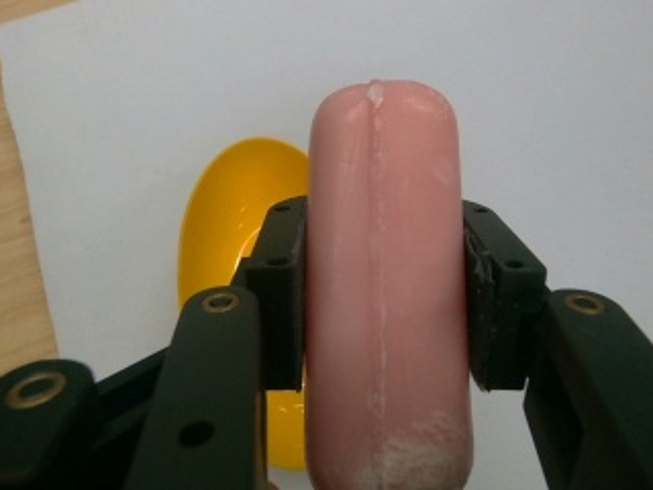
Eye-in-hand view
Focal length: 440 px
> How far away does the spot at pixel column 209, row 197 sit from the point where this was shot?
Its depth is about 183 millimetres.
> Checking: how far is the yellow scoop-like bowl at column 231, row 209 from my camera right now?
191 millimetres or so.
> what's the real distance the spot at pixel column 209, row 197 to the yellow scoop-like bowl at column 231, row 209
That's roughly 12 millimetres.
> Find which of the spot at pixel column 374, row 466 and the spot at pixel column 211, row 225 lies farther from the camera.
That's the spot at pixel column 211, row 225.
